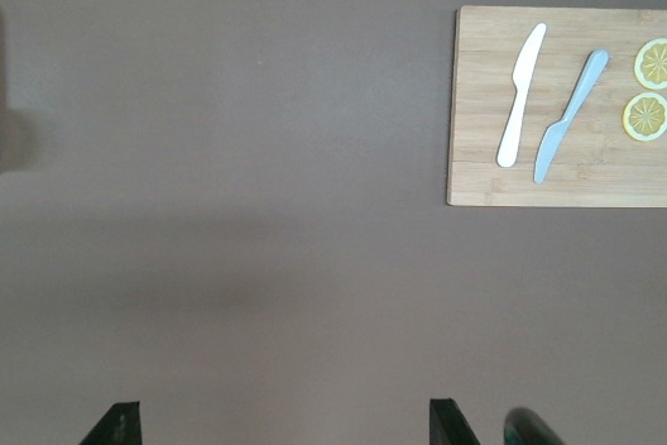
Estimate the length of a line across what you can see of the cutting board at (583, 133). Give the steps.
Actual size ≈ 24.0 cm
Edge pixels: (582, 205), (585, 9)
Size in pixels = √((585 − 582)² + (205 − 9)²) = 196 px
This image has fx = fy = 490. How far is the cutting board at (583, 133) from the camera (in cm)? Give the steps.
Distance = focal length × actual size ÷ size in pixels = 490 × 24.0 ÷ 196 = 60.0 cm
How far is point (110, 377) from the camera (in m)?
0.655
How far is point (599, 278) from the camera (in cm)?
65.0
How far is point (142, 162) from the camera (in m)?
0.610
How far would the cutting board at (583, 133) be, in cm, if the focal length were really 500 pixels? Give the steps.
Distance = focal length × actual size ÷ size in pixels = 500 × 24.0 ÷ 196 = 61.2 cm
